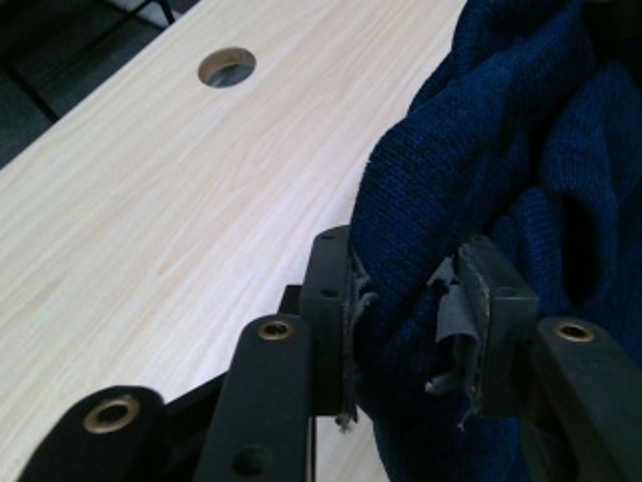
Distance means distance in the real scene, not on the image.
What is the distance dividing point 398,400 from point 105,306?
0.25 meters

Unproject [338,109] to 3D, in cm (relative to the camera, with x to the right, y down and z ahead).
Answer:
(1.4, -10.2, 33.7)

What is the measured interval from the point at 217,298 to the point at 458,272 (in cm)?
20.9

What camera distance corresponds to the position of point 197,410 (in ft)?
0.22

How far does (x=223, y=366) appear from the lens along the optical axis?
0.25m

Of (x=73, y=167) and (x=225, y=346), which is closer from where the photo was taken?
(x=225, y=346)

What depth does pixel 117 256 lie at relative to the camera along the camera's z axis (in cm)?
30.1

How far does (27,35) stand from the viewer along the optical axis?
1598mm

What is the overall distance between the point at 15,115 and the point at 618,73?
1656mm

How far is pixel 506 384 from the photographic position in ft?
0.24

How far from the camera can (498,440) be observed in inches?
3.50

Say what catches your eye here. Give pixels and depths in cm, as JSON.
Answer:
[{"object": "knit", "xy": [580, 163], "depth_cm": 9.5}]

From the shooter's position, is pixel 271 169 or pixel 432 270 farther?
pixel 271 169

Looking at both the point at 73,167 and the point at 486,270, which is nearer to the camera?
the point at 486,270

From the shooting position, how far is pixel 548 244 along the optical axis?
0.09 meters

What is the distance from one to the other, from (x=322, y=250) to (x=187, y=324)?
0.648 ft

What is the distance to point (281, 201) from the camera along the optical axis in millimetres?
302

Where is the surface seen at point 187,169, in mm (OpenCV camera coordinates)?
(-97, -52, 329)
